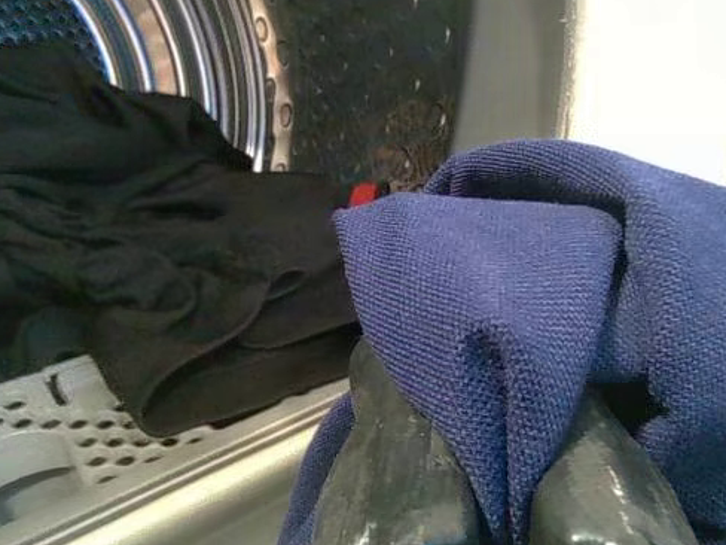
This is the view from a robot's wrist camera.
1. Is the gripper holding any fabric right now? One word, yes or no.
Yes
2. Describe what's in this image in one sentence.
A dark two-fingered gripper pinches a piece of blue-purple fabric in front of an open laundry machine drum with black fabric lying in it and over its edge.
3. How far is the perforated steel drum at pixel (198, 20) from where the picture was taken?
25.3 in
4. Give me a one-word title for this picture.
Laundry
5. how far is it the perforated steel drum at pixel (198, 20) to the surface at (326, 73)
7.0 in
